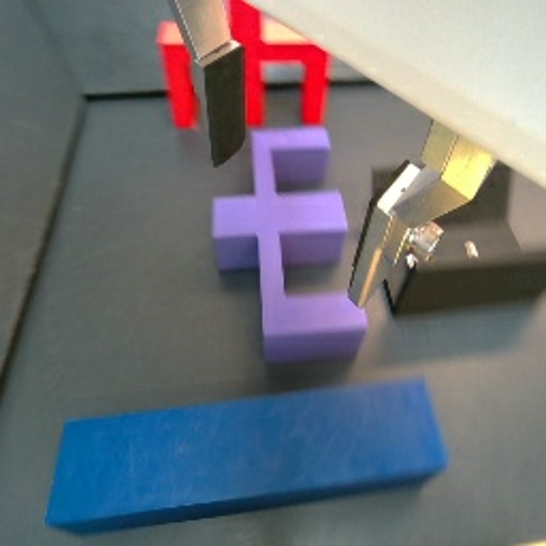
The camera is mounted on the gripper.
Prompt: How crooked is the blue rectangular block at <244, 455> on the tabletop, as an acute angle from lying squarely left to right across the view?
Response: About 6 deg.

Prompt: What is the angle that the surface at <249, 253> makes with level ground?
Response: About 89 deg.

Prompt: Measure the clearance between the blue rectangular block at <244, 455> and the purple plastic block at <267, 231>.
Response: About 3 cm.

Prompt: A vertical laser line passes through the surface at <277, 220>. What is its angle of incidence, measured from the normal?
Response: About 0 deg.

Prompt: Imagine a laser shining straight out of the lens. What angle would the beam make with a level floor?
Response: About 54 deg.

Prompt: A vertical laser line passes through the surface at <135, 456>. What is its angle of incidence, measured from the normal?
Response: About 1 deg.

